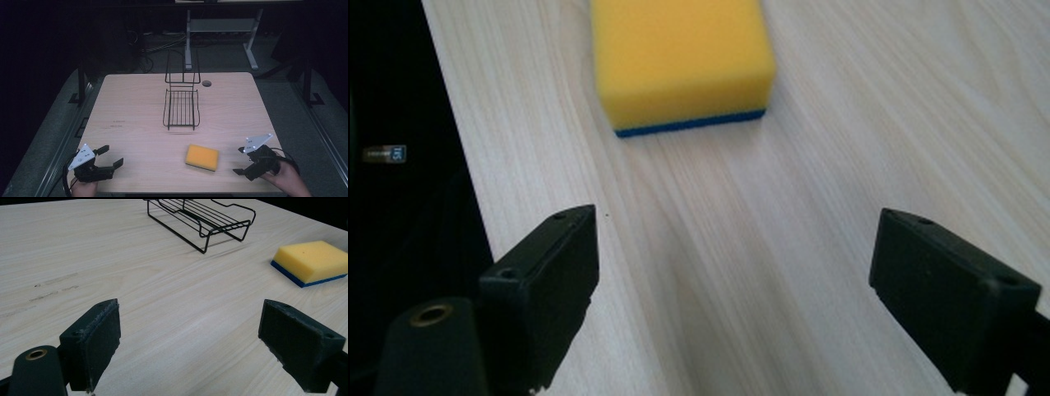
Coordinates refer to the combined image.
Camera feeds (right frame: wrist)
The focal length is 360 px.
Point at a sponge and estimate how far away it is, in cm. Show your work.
Location: (681, 61)
Opposite edges: (594, 68), (774, 68)
Apparent span = 774 - 594 = 180 px
Physical span: about 6.9 cm
Distance = focal length * physical span / apparent span = 360 * 6.9 / 180 = 13.8 cm
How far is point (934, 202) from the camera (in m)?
0.15
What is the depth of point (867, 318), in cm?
14.0
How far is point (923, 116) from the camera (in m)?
0.16
